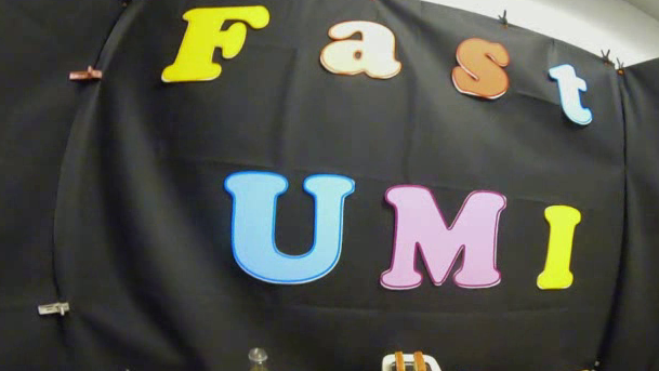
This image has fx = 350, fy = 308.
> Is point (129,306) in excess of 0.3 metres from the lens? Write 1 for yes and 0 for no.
1
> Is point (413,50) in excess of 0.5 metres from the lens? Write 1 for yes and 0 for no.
1
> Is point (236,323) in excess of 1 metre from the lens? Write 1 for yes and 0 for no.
0
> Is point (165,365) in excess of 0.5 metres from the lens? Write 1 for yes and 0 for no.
1
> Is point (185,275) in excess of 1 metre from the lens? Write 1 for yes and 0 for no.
0
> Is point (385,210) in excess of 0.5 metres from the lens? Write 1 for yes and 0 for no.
1
